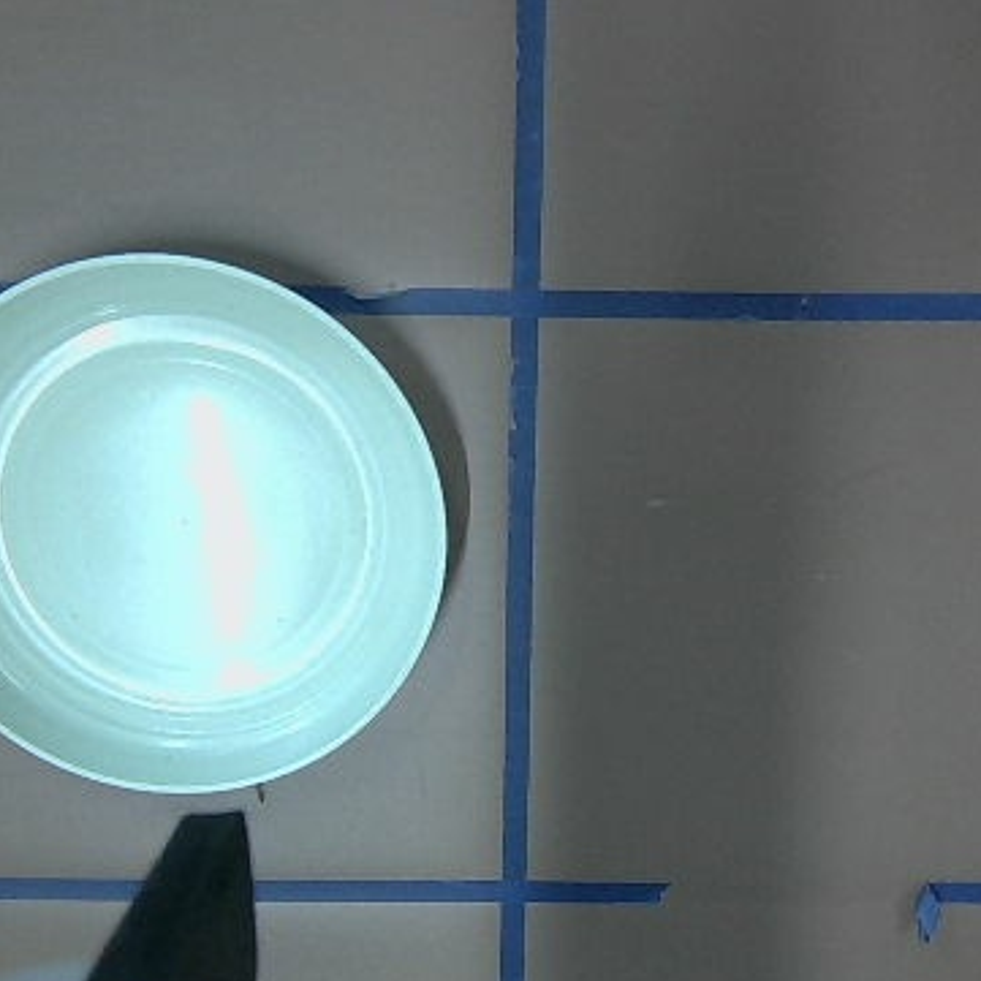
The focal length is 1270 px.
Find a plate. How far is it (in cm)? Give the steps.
Position in the image: (164, 504)
Opposite edges: (165, 256), (165, 789)
Size in the image = 789 - 256 = 533 px
Actual size ≈ 19.7 cm
Distance = focal length × actual size / size in the image = 1270 × 19.7 / 533 = 46.9 cm
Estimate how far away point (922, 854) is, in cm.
51.7
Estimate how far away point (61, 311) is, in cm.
44.0
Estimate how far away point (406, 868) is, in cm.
51.5
